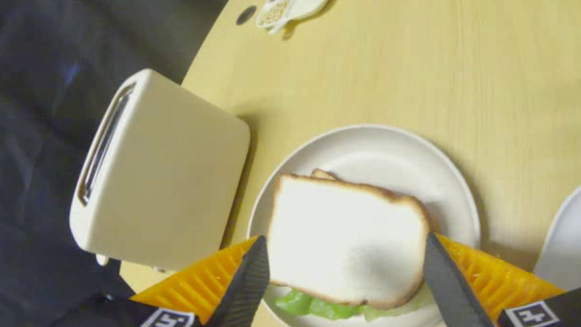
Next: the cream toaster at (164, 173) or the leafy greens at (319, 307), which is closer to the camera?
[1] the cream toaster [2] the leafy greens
2
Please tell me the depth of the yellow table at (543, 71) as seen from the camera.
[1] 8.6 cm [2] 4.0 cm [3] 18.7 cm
3
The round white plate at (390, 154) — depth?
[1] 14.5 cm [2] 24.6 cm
2
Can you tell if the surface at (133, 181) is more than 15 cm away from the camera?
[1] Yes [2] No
1
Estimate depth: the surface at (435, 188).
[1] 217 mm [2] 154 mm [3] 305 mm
1
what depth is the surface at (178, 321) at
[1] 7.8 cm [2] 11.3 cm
1
